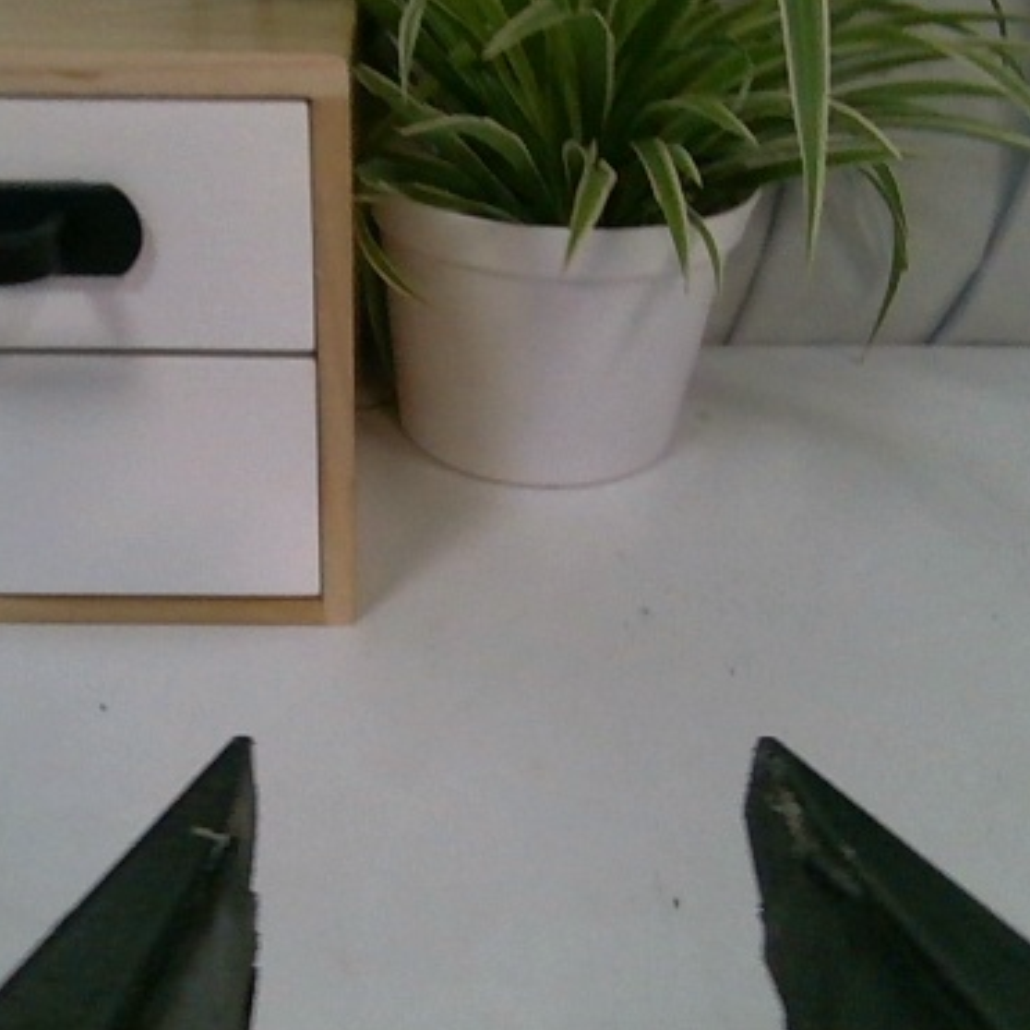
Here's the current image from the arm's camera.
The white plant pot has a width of 142 mm.
